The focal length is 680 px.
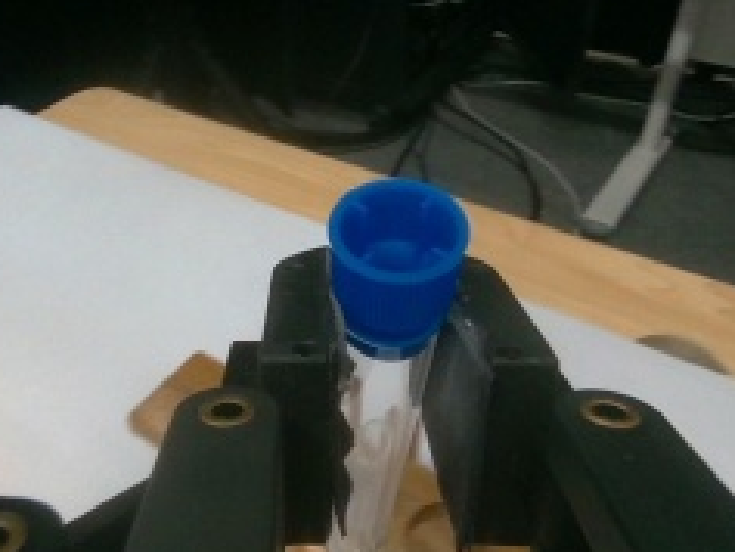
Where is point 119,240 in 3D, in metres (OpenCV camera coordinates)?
(-0.159, -0.023, 0.420)

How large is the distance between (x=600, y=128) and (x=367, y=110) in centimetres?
62.0

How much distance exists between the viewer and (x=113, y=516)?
0.065 metres

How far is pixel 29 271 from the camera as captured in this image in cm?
39.7

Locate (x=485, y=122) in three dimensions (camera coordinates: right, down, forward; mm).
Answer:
(313, -414, 1844)

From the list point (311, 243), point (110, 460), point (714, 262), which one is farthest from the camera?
point (714, 262)

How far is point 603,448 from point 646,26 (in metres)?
2.174

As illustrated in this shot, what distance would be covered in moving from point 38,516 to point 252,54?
1640 mm

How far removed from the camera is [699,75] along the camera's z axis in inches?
77.79

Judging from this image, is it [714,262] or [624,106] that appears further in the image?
[624,106]

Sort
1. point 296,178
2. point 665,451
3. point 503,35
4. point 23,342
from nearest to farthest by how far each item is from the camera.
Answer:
point 665,451, point 23,342, point 296,178, point 503,35

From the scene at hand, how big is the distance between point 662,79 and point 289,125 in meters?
0.855

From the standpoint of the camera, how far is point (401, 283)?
0.220 ft

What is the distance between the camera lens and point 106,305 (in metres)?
0.374

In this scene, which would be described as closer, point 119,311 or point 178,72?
point 119,311

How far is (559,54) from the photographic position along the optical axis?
1659 mm

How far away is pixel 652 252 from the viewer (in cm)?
142.5

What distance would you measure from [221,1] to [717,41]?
42.96 inches

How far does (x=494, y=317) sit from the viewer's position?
8.4 centimetres

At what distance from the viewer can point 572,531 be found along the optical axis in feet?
0.238

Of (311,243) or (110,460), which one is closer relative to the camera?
(110,460)

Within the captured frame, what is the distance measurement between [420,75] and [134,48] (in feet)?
2.389

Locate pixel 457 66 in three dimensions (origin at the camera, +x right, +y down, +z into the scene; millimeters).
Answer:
(255, -604, 1964)
